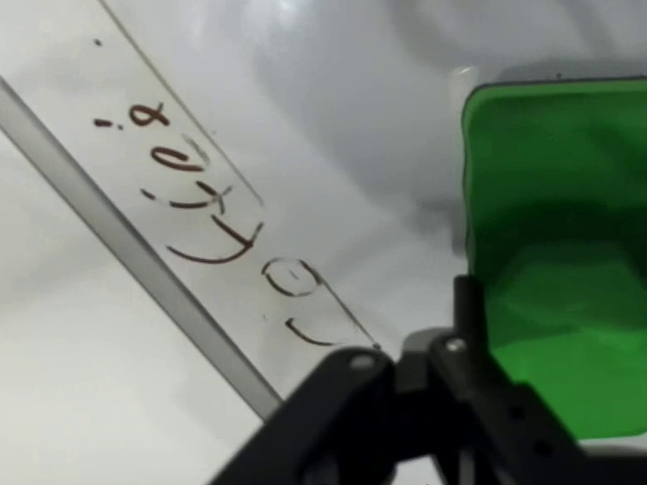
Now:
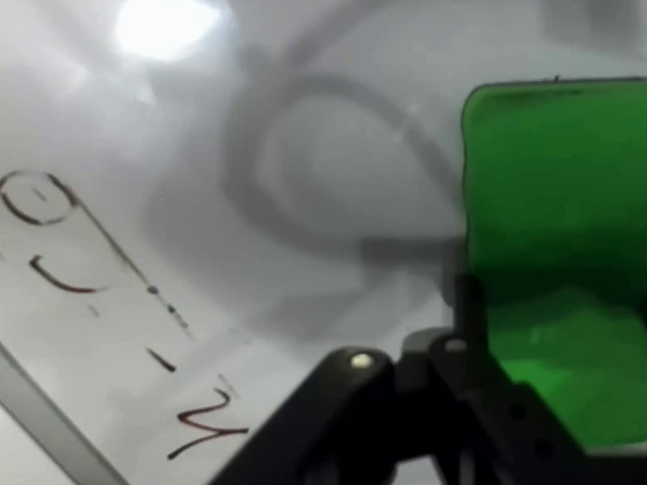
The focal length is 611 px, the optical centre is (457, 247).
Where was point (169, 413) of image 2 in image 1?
hidden
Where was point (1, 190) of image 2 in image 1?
[266, 271]
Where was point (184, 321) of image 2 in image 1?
hidden
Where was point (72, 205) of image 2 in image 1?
[318, 283]
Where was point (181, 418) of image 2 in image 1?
hidden
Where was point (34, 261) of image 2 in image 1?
[289, 322]
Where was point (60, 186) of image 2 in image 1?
[309, 269]
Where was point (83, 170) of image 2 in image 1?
[327, 258]
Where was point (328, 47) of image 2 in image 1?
hidden
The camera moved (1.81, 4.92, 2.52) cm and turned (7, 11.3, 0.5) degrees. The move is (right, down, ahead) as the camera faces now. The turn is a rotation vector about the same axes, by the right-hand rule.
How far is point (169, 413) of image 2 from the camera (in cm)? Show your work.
Same point in image 1: hidden, so can't triangulate
Depth ≈ 19.3 cm
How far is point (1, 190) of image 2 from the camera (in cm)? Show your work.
Same point in image 1: (266, 271)
Lens distortion: small
Without the rotation = (266, 271) rotated by (-7, -11.3, -0.5) degrees = (120, 355)
Shift in y = 355 - 190 = 165 px
Pixels from centre = 355 - 247 = 108 px
Depth = (focal length * move down - pixels from centre * move ahead) / shift = (611 * 4.92 - 108 * 2.52) / 165 = (3006.12 - 272.16) / 165 = 2733.96 / 165 = 16.6 cm
